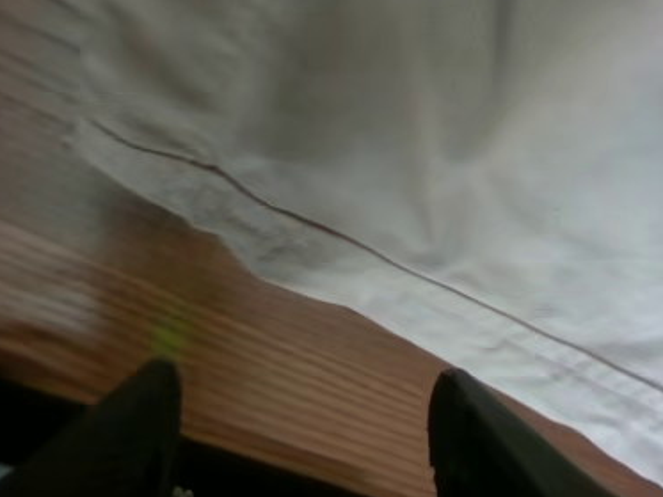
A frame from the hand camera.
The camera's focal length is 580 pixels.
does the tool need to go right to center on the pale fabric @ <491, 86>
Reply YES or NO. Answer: YES.
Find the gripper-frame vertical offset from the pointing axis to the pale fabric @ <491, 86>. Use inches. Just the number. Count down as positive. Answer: -1.5
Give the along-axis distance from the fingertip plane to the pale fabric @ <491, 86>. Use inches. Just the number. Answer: 1.8
